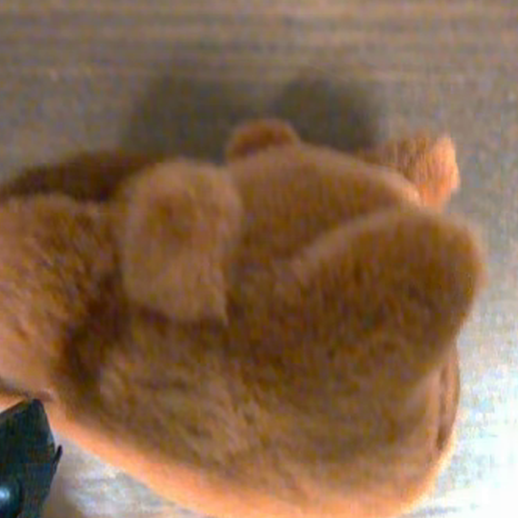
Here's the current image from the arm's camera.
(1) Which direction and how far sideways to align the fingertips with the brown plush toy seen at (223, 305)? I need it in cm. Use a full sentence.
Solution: The left-right offset of the brown plush toy seen at (223, 305) with respect to the end effector is 1.3 centimetres left.
